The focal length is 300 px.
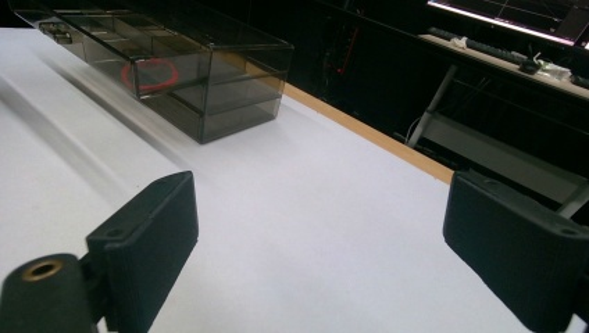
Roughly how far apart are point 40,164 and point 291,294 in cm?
22.8

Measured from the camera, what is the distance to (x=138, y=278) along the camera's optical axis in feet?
0.20

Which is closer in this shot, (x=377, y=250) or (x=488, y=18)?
(x=377, y=250)

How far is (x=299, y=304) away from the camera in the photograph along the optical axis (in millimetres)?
207

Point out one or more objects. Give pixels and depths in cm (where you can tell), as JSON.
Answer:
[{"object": "ring", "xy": [149, 75]}, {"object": "box", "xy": [172, 68], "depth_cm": 25.5}]

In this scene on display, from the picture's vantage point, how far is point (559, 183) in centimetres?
139.7

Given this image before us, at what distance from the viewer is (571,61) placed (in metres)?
1.23

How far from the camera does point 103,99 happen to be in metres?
0.35

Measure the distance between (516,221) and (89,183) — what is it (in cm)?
27.8

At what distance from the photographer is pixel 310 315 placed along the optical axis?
20.2 cm

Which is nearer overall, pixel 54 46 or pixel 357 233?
pixel 357 233

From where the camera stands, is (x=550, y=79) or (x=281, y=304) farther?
(x=550, y=79)

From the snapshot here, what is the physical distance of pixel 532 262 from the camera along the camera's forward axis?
6.8 centimetres

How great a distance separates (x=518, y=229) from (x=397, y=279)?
0.20 meters

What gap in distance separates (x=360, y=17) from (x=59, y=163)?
110.8 cm

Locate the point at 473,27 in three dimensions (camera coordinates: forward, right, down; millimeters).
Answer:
(1403, 838, -653)

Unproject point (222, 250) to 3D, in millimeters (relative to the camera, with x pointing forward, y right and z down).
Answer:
(226, -53, 63)

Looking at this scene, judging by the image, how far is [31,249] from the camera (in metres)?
0.19
